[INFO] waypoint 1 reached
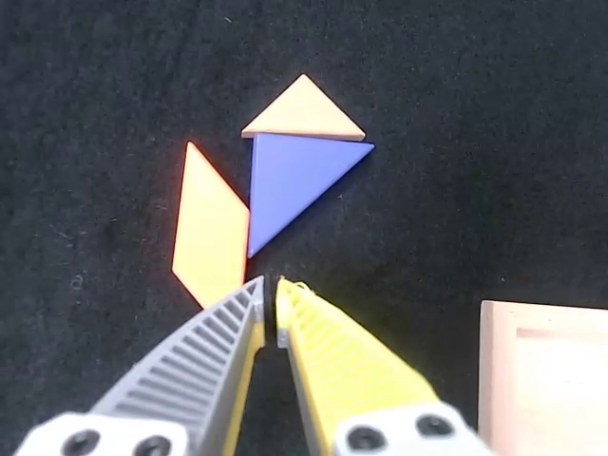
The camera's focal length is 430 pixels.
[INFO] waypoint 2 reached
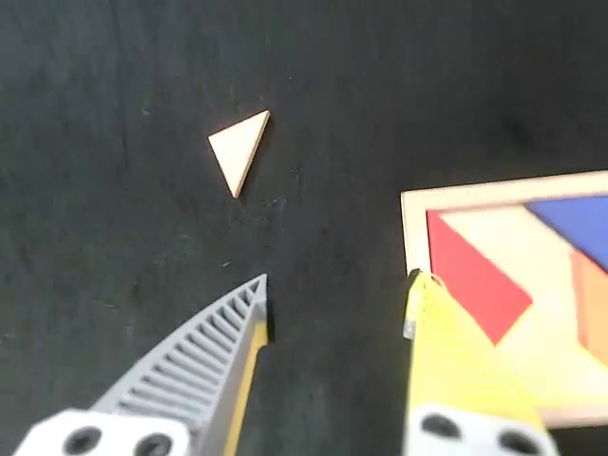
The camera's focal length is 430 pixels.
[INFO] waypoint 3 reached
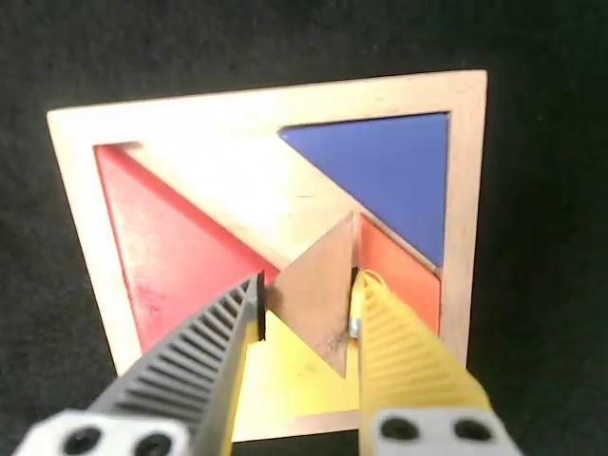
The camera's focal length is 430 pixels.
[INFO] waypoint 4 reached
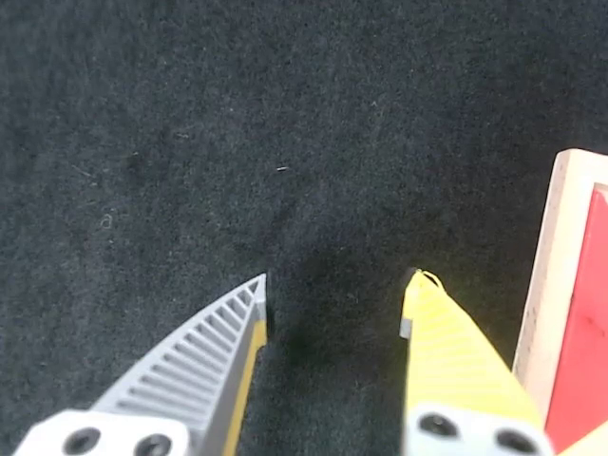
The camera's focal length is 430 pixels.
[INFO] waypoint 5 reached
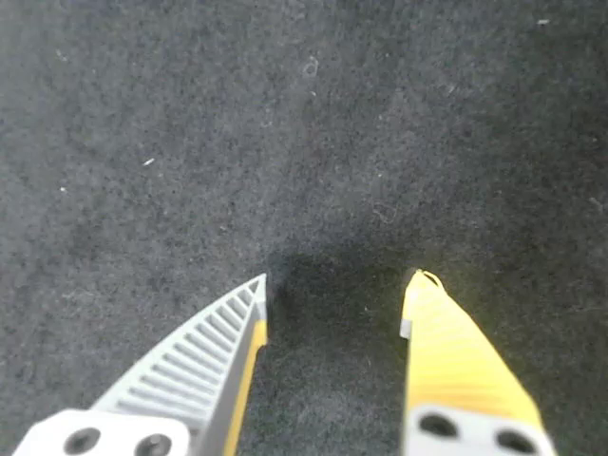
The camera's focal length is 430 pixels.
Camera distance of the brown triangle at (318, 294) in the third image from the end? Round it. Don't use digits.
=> Twelve centimetres.
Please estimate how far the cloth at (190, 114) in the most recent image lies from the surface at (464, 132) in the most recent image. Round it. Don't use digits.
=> Eight centimetres.
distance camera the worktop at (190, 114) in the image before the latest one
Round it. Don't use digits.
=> Fifteen centimetres.
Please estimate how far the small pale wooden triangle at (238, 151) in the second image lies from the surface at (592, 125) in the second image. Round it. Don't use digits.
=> Eighteen centimetres.
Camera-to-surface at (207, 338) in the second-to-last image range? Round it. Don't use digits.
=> Ten centimetres.
